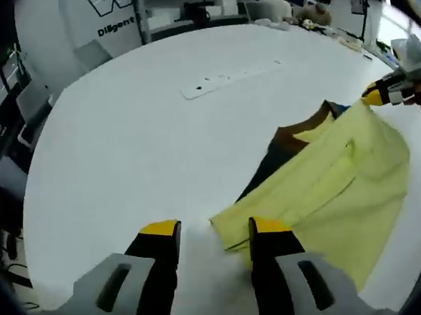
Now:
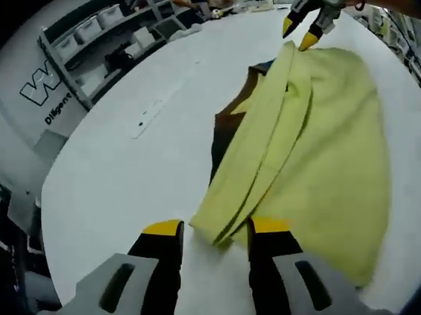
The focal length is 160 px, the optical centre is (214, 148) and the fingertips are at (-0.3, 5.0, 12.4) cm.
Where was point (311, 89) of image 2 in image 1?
[364, 159]
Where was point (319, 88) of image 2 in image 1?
[368, 161]
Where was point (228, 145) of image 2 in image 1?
[279, 167]
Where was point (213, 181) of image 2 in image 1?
[245, 198]
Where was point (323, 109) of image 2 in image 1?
[363, 184]
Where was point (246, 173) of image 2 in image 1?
[276, 206]
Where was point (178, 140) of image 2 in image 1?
[231, 129]
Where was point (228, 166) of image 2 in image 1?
[266, 190]
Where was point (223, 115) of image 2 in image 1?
[285, 132]
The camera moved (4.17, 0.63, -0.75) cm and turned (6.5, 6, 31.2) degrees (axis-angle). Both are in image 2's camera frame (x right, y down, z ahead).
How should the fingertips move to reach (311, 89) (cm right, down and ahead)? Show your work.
Same point in image 1: (364, 159)
Lens distortion: too large to triangulate
Depth by eye ≈ 17.4 cm
Right of the camera ≈ 13.1 cm
Down from the camera ≈ -7.9 cm
From the fingertips = (right, down, depth) - fingertips = (13.1, -7.9, 17.4) - (-0.3, 5.0, 12.4) = (13.4, -12.9, 5.0) cm
Between the fingers? no
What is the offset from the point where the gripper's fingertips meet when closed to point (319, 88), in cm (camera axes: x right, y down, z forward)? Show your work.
Same point in image 1: (368, 161)
Lens distortion: too large to triangulate
Depth by eye ≈ 17.0 cm
Right of the camera ≈ 14.2 cm
Down from the camera ≈ -8.1 cm
From the fingertips = (right, down, depth) - fingertips = (14.2, -8.1, 17.0) - (-0.3, 5.0, 12.4) = (14.5, -13.1, 4.6) cm
Between the fingers? no
